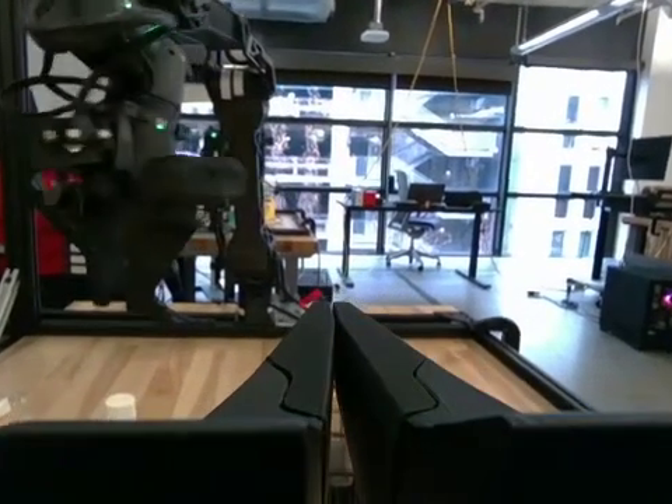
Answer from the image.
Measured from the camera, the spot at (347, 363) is 9 cm away.
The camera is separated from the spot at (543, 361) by 271 cm.
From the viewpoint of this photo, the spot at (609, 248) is 414 cm away.
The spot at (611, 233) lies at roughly 407 cm from the camera.
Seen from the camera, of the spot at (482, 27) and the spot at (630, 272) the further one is the spot at (482, 27).
